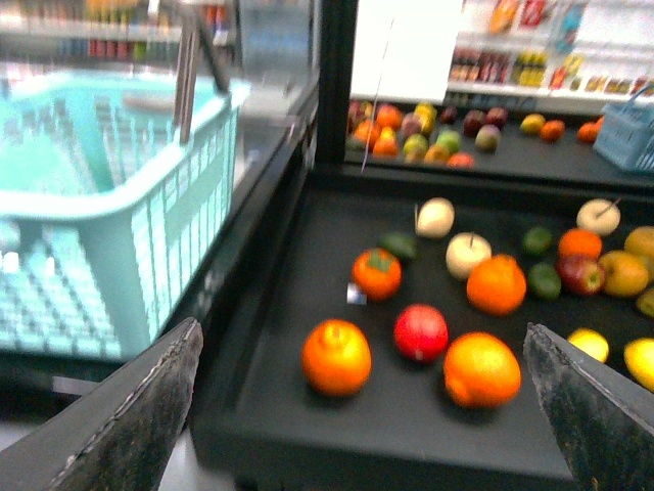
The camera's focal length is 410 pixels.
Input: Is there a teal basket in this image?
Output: yes
